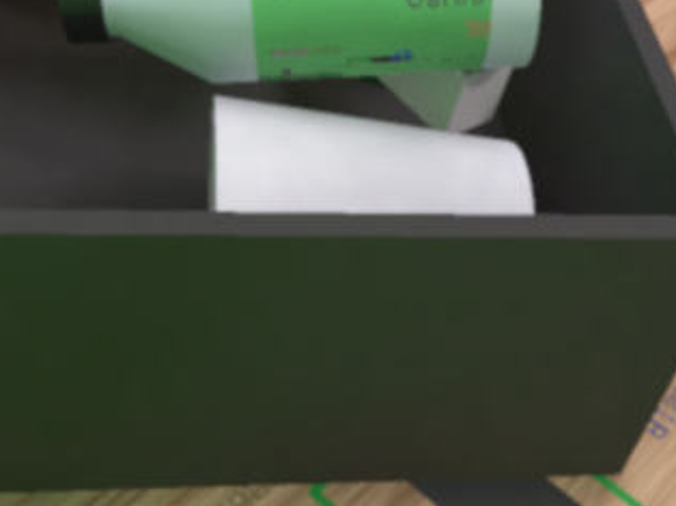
**Question:** How far apart are the spot at pixel x=162, y=106 and the spot at pixel x=403, y=287 in real space, point to point?
a) 423mm
b) 111mm
c) 217mm
**Answer:** c

**Question:** The spot at pixel x=429, y=108 is how far from the spot at pixel x=52, y=123?
a) 93mm
b) 166mm
**Answer:** b

**Question:** the depth at the spot at pixel x=429, y=108?
a) 394mm
b) 201mm
**Answer:** a

**Question:** The spot at pixel x=130, y=270 or the spot at pixel x=162, y=106, which one's closer?
a) the spot at pixel x=130, y=270
b) the spot at pixel x=162, y=106
**Answer:** a

